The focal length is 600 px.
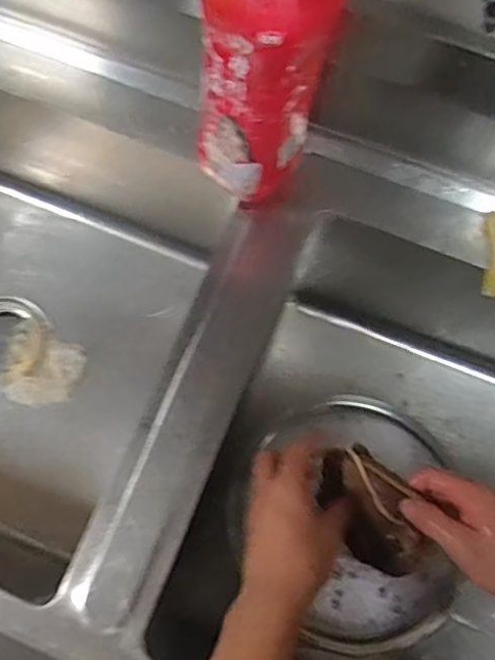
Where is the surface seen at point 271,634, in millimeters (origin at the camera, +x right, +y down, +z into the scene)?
(15, 200, 407)

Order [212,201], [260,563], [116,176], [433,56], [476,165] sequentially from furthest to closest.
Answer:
1. [116,176]
2. [212,201]
3. [476,165]
4. [433,56]
5. [260,563]

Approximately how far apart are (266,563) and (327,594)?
0.232 m

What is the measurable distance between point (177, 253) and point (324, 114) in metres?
0.256

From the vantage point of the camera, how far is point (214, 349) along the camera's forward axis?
51.9 centimetres

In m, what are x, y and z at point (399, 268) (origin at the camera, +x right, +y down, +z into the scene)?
(0.162, -0.066, 0.651)

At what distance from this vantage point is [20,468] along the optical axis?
71.9 centimetres

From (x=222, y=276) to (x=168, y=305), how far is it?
24.4 cm

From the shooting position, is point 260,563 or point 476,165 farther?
point 476,165

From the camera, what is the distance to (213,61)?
41.7 centimetres

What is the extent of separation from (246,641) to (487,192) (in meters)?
0.427

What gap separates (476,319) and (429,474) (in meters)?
0.220

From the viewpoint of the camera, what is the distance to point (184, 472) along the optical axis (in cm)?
49.0

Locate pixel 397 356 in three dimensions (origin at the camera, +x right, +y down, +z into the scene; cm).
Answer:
(18.5, 3.2, 76.0)

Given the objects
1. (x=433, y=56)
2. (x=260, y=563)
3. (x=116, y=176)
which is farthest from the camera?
(x=116, y=176)

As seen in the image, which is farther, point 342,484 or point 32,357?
point 32,357

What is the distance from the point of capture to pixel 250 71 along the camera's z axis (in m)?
0.403

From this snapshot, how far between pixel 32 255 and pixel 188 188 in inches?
11.07

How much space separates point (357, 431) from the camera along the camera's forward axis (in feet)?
2.194

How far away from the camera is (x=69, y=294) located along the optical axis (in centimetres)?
78.2

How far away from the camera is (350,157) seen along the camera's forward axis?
0.578 meters

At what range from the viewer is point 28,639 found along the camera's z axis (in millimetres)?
447
